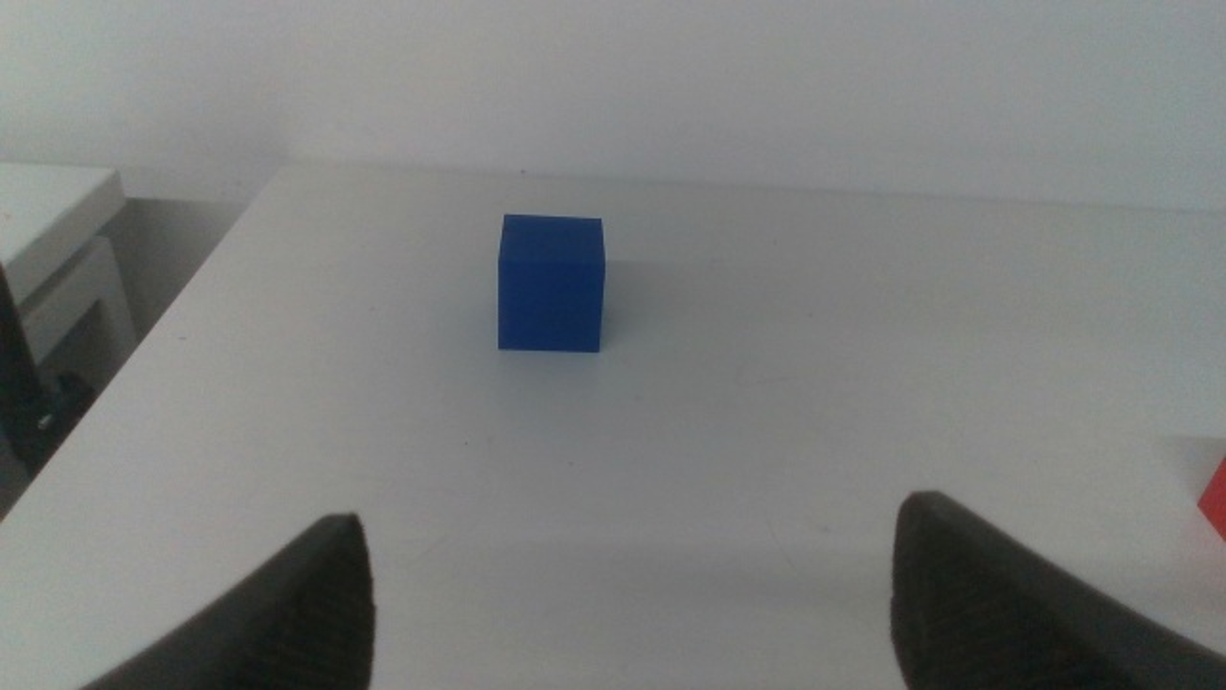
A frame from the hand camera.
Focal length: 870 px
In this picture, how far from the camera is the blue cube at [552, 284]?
The blue cube at [552, 284] sits about 415 mm away.
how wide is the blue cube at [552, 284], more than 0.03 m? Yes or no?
yes
